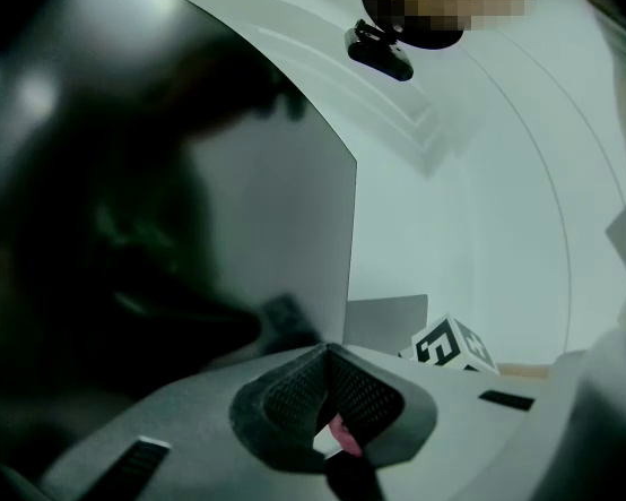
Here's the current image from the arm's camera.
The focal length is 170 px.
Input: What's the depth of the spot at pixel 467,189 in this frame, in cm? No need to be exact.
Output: 55 cm
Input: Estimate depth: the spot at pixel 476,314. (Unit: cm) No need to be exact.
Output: 47 cm
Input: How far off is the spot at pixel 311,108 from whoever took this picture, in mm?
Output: 141 mm
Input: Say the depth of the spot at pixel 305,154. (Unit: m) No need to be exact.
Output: 0.14 m
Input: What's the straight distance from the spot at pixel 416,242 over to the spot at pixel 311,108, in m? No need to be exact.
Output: 0.56 m
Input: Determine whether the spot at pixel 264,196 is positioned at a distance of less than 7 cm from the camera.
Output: no
